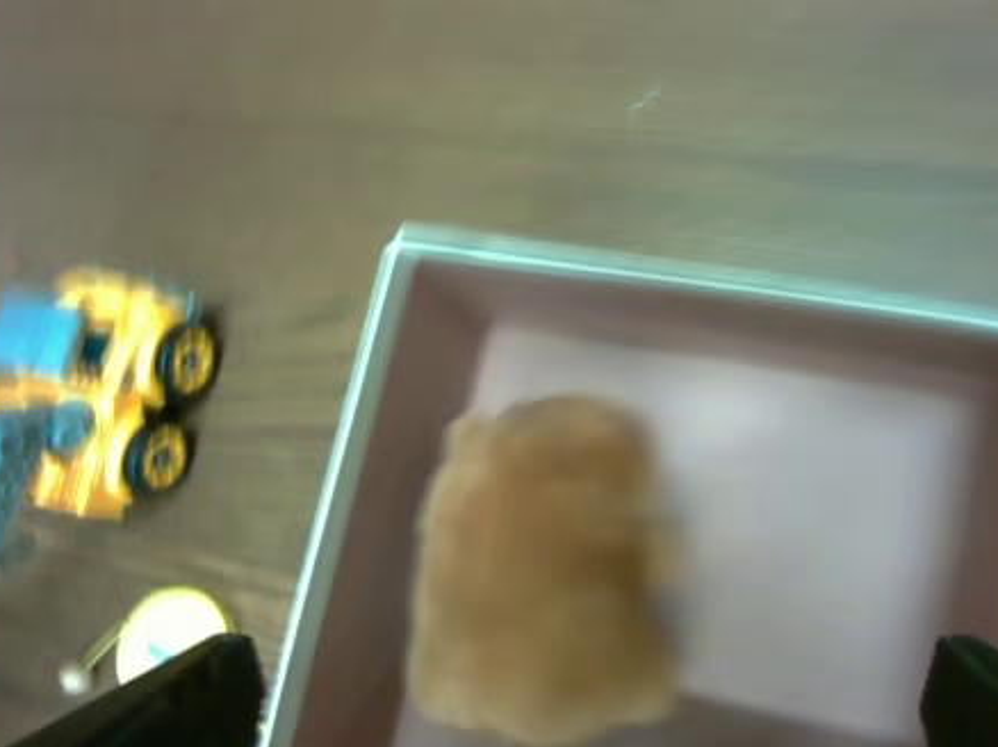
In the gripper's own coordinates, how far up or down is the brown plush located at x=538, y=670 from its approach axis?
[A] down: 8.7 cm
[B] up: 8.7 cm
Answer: A
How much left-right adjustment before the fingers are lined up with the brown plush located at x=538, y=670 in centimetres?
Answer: left: 1.3 cm
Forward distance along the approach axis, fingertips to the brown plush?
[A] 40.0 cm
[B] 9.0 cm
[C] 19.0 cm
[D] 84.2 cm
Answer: B
